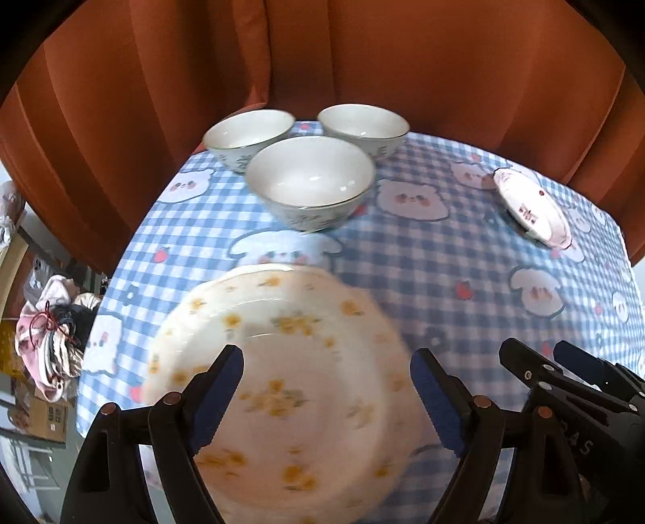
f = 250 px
distance the surface at (404, 117) and the surface at (194, 244)
(1) 42.2 centimeters
(2) 22.0 centimeters
-> (1)
how much further back is the surface at (404, 117) compared to the surface at (381, 248)
(1) 6.7 centimeters
(2) 11.9 centimeters
(3) 21.1 centimeters
-> (2)
Give the 3D distance separating the surface at (149, 232) and the surface at (410, 434).
(1) 36.8 centimeters
(2) 80.4 centimeters
(3) 16.9 centimeters
(4) 175.8 centimeters
-> (1)
Can you tell how far the surface at (440, 302) is from the camera?
(1) 5.4 centimeters
(2) 11.1 centimeters
(3) 23.0 centimeters
(4) 2.6 centimeters
-> (3)
Measured from the camera, is the surface at (386, 411) farther than the surface at (149, 232)?
(1) No
(2) Yes
-> (1)
Check: the surface at (410, 434) nearer than 20 centimeters to camera?
(1) Yes
(2) No
-> (1)
Estimate the distance that separates the surface at (386, 411) and the surface at (381, 248).
(1) 8.0 centimeters
(2) 3.8 centimeters
(3) 17.1 centimeters
-> (3)
